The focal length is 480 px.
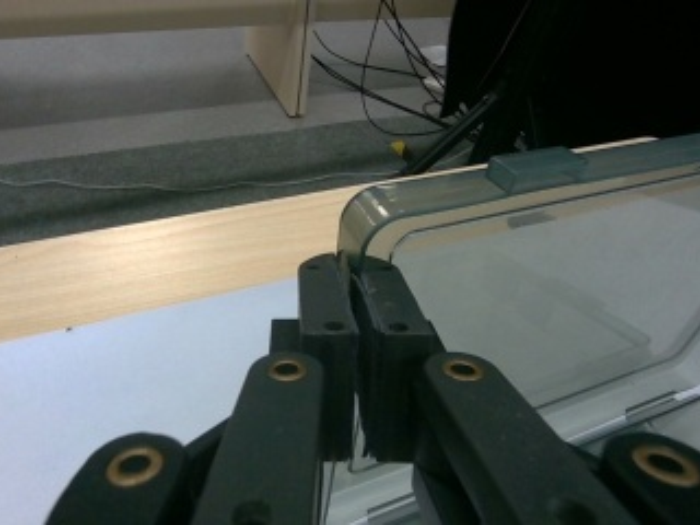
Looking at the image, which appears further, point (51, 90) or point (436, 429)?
point (51, 90)

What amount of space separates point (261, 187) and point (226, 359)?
1204 mm

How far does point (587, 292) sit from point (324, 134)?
5.079ft

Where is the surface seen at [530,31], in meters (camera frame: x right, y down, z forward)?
(0.449, -0.578, 1.229)

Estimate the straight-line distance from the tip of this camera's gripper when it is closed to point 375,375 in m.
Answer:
0.035

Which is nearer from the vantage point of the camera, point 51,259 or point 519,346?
point 519,346

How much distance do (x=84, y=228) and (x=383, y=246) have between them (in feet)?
4.177

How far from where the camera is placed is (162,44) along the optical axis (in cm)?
196.2

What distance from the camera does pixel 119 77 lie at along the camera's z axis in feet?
5.644

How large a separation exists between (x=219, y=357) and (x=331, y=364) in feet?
0.616

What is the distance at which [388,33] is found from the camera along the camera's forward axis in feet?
7.304

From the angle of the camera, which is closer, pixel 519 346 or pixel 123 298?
pixel 519 346

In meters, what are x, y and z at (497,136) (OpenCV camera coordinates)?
(0.413, -0.355, 1.382)

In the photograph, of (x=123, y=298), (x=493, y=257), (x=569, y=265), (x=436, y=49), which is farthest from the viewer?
(x=436, y=49)

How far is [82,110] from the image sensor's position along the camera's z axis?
1.539 meters

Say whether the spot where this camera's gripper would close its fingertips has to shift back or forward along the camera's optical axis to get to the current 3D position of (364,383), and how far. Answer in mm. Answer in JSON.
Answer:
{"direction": "back", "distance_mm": 29}

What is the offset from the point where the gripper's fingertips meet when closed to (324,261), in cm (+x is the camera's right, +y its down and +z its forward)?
(-0.5, -0.8, 0.1)

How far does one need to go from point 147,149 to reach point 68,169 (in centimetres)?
23.9

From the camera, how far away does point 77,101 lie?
157.0cm

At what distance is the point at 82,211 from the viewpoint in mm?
1214

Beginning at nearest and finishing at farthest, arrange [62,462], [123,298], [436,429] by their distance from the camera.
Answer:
1. [436,429]
2. [62,462]
3. [123,298]

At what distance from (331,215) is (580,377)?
21.5 cm

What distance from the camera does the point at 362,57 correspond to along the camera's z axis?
209.2cm

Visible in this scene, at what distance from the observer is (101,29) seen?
49.08 inches

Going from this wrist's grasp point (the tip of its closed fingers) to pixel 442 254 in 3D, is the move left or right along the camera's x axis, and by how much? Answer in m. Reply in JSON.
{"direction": "right", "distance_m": 0.027}

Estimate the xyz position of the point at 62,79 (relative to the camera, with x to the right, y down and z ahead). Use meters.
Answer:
(-1.059, -0.675, 1.649)

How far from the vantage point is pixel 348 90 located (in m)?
1.893
